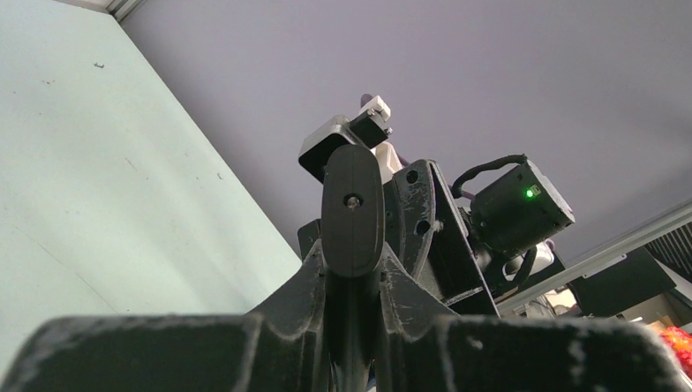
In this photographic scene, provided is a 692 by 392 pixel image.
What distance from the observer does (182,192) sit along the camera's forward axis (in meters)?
0.657

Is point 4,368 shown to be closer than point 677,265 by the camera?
Yes

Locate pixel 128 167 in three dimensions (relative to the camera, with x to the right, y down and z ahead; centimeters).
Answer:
(-32.9, -4.3, 58.4)

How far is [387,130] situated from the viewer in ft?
0.860

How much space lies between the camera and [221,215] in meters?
0.713

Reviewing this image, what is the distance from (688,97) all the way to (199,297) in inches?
37.69

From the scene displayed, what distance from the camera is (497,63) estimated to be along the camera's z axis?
0.750 m

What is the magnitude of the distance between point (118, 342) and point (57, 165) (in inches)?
22.31

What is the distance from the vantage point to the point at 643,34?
69.7cm

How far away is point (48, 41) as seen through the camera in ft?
1.956

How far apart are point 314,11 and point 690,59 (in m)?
0.735

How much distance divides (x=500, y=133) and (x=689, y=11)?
391 mm

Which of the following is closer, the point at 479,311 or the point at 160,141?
the point at 479,311

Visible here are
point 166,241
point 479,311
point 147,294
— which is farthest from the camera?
point 166,241

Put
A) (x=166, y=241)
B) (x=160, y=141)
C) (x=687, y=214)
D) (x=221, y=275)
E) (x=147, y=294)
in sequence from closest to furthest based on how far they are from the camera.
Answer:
(x=147, y=294) < (x=166, y=241) < (x=221, y=275) < (x=160, y=141) < (x=687, y=214)

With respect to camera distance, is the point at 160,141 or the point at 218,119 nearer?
the point at 160,141

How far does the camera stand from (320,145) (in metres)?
0.256

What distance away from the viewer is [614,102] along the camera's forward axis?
0.734m

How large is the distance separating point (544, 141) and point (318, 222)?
2.246 ft

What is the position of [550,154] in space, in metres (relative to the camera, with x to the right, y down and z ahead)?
(0.428, -0.088, 0.777)

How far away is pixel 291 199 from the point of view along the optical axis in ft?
2.911

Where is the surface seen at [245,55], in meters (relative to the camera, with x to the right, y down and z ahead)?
(-0.214, -0.302, 0.822)

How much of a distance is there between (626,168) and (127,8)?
110.1 centimetres
